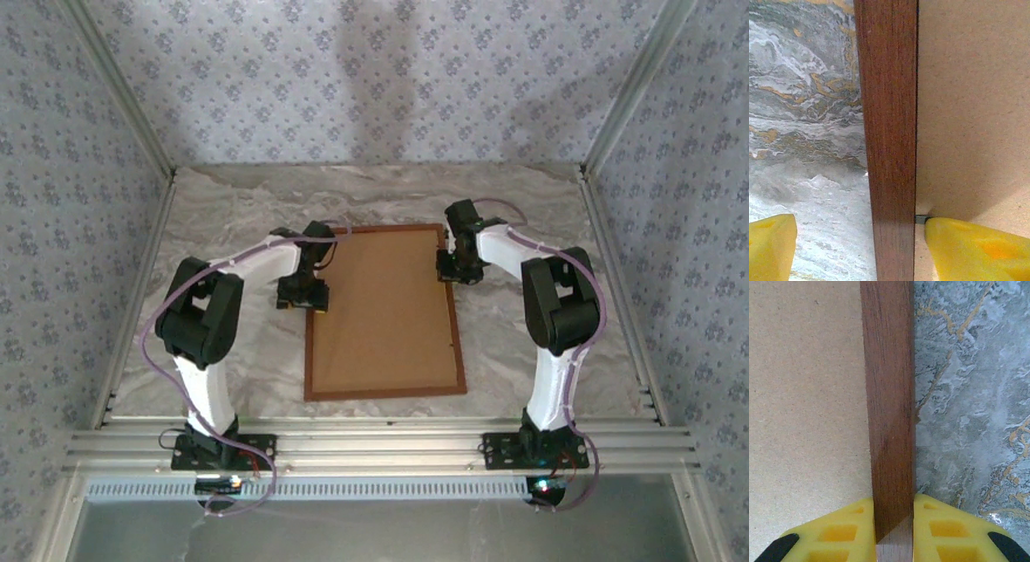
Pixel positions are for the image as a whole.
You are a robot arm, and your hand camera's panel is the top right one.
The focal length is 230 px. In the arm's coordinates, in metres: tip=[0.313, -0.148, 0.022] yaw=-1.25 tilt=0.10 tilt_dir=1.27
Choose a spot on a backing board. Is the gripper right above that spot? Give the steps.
Backing board: pixel (981, 105)
Spot straight below the gripper: (866, 212)
Error right in the picture ≈ 0.037 m
Error up in the picture ≈ 0.051 m
Picture right, in the arm's axes = (cos(yaw), sin(yaw)) = (cos(-1.25), sin(-1.25)) = (0.315, -0.949)
Picture up, in the arm's axes = (-sin(yaw), cos(yaw)) = (0.949, 0.315)
Move = error right × picture right + error up × picture up = 0.037 × (0.315, -0.949) + 0.051 × (0.949, 0.315) = (0.060, -0.019) m
Goal = tip + move = (0.313, -0.148) + (0.060, -0.019) = (0.373, -0.167) m
Distance to move = √(0.060² + (-0.019)²) = 0.063 m
Lined up (within 0.02 m)? 0.063 ≥ 0.02, so no
